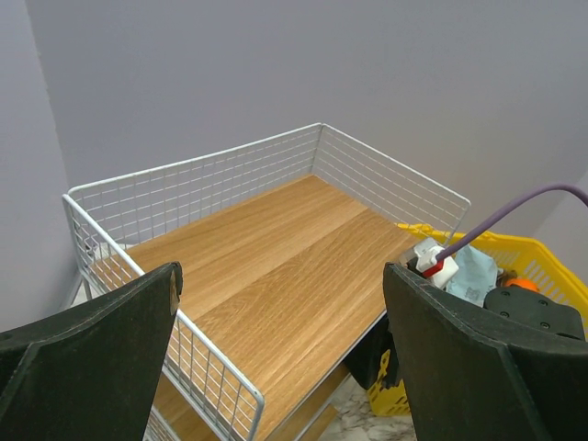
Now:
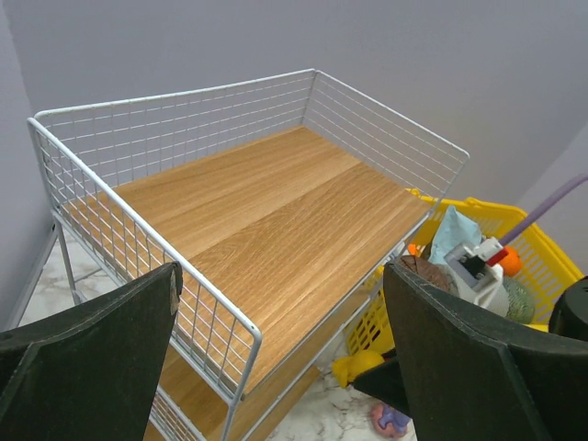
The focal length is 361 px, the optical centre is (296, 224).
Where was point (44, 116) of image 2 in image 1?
[76, 191]
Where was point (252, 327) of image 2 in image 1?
[255, 392]
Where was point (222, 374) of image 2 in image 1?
[232, 429]
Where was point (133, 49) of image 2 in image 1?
[155, 103]
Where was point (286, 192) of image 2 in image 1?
[294, 243]
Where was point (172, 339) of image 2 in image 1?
[186, 393]
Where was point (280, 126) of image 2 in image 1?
[290, 176]
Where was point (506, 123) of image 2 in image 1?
[517, 155]
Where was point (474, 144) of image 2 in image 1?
[486, 177]
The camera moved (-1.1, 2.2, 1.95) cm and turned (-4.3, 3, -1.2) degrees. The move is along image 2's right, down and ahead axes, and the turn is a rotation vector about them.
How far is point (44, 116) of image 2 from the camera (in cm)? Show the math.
Same point in image 1: (76, 191)
Lens distortion: small
With the camera's turn undone = (76, 191) rotated by (4.3, -3, 1.2) degrees = (48, 157)
Disparity in y = 157 − 116 = 41 px
Pixels from centre = 157 − 224 = -67 px
Depth = (focal length × move down − pixels from centre × move ahead) ÷ disparity = (361 × 2.2 − (-67) × 1.95) ÷ 41 = (794.2 − (-130.65)) ÷ 41 = 924.85 ÷ 41 = 22.6 cm
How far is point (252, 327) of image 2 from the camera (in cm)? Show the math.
Same point in image 1: (255, 392)
Lens distortion: small
With the camera's turn undone = (255, 392) rotated by (4.3, -3, 1.2) degrees = (234, 360)
Disparity in y = 360 − 327 = 33 px
Pixels from centre = 360 − 224 = 136 px
Depth = (focal length × move down − pixels from centre × move ahead) ÷ disparity = (361 × 2.2 − 136 × 1.95) ÷ 33 = (794.2 − 265.2) ÷ 33 = 529 ÷ 33 = 16.0 cm
